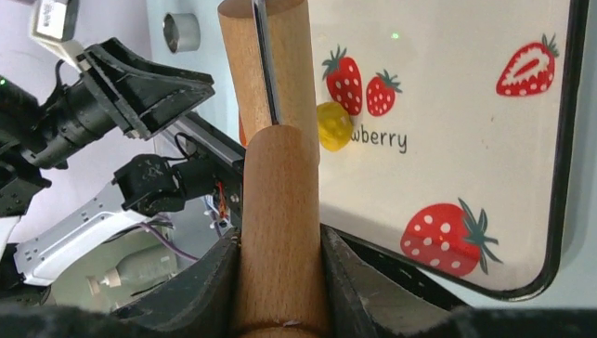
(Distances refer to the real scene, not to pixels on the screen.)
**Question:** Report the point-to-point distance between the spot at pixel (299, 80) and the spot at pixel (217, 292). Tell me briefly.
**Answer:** Just about 0.122 m.

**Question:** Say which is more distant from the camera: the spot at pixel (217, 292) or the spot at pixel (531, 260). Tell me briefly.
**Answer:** The spot at pixel (531, 260), by depth.

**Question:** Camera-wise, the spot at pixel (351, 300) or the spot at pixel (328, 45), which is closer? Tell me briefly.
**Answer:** The spot at pixel (351, 300) is closer.

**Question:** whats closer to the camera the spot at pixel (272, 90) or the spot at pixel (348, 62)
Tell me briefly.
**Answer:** the spot at pixel (272, 90)

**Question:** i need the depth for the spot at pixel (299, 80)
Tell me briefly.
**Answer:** 0.188 m or so.

